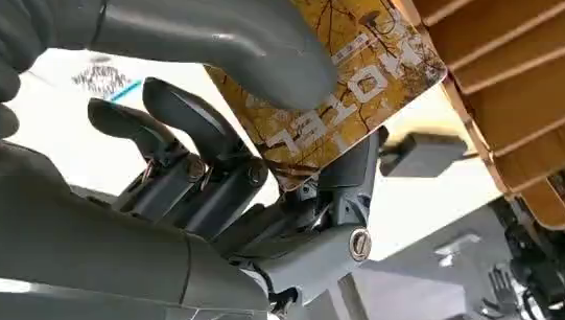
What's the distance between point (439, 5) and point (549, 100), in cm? 7.8 cm
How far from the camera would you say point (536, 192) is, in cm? 22.9 cm
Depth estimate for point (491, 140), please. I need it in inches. 8.1 in
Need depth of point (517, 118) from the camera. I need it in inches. 7.9 in
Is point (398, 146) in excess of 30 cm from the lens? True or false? true
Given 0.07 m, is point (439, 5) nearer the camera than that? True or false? false
